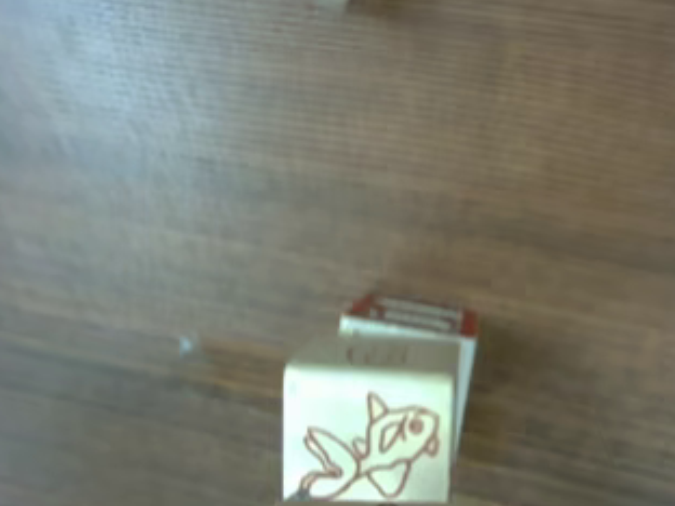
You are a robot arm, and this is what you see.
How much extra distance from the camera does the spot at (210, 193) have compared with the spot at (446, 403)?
Something like 6.5 cm.
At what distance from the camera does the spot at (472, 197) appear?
17.3 cm.
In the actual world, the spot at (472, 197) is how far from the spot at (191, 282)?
It comes to 7.8 cm.
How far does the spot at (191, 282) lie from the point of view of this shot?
I'd estimate 19.2 cm.
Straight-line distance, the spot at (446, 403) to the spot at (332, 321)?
About 6.6 cm apart.
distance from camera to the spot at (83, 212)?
I'd estimate 19.7 cm.
